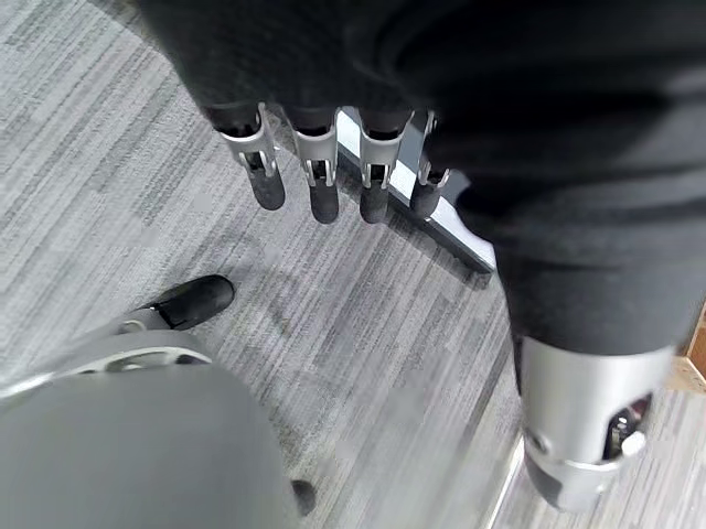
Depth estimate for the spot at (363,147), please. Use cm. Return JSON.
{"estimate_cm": 15}
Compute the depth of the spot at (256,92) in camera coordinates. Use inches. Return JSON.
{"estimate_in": 3}
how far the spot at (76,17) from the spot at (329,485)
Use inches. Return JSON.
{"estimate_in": 33}
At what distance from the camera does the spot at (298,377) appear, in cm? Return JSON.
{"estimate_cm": 60}
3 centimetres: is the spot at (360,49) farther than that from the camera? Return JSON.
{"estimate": true}
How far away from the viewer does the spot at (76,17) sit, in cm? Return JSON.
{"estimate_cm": 49}
